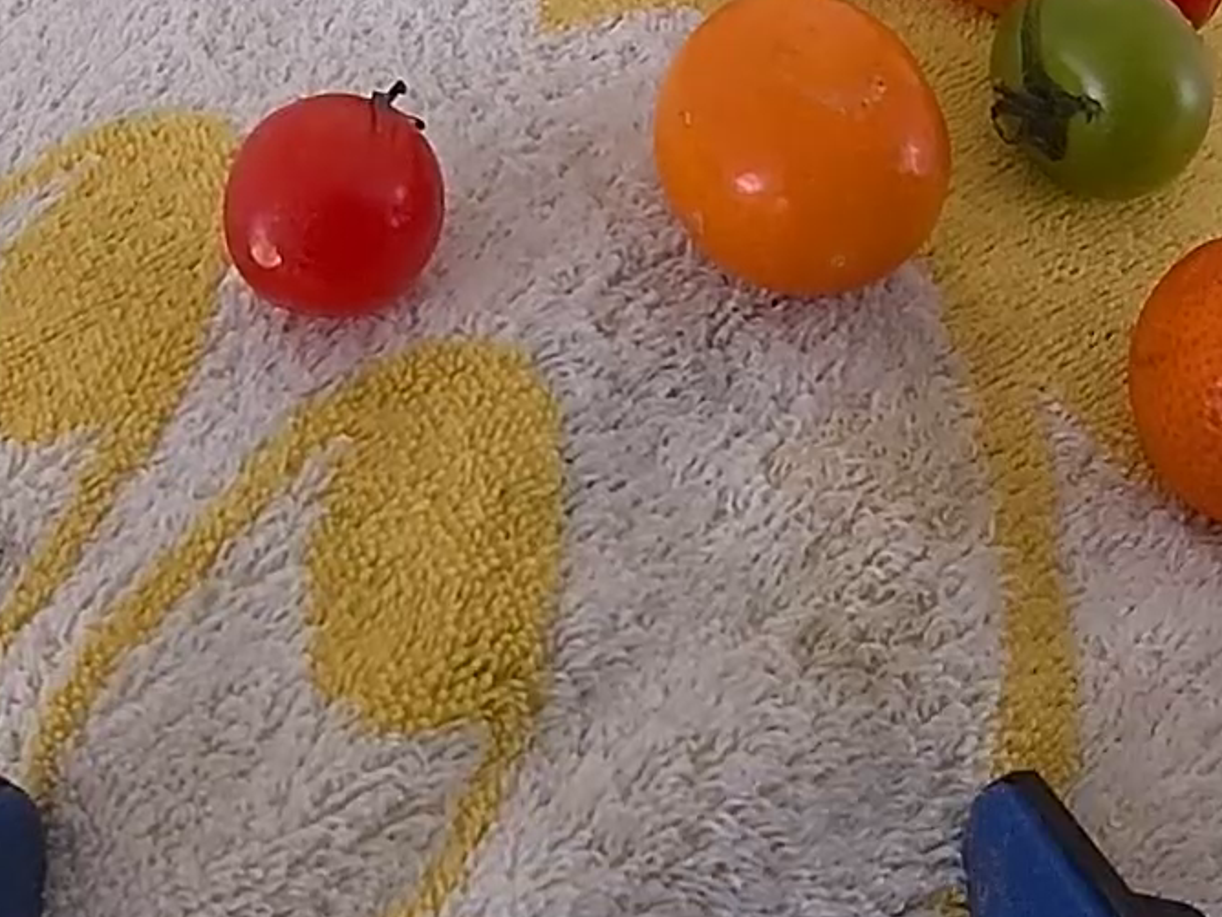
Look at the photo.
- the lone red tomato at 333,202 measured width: 27 mm
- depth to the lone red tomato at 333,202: 125 mm
